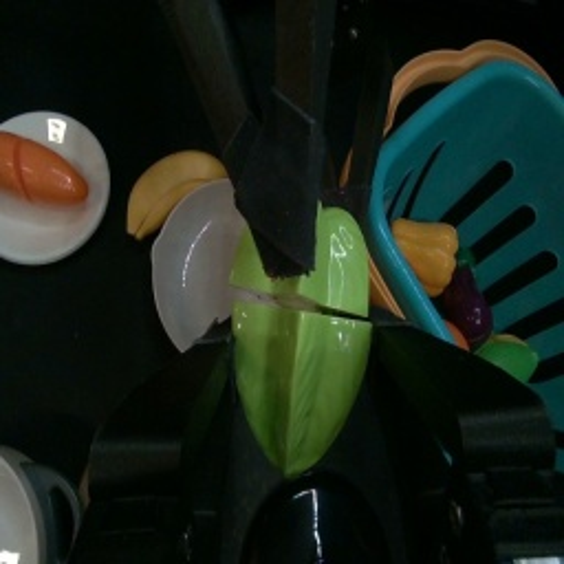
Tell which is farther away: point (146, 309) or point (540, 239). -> point (146, 309)
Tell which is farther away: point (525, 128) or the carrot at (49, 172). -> the carrot at (49, 172)
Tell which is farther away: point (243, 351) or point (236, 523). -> point (236, 523)
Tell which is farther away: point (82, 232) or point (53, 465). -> point (82, 232)
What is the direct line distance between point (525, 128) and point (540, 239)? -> 56 mm
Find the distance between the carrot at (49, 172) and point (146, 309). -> 97 mm
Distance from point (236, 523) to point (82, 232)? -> 192 mm
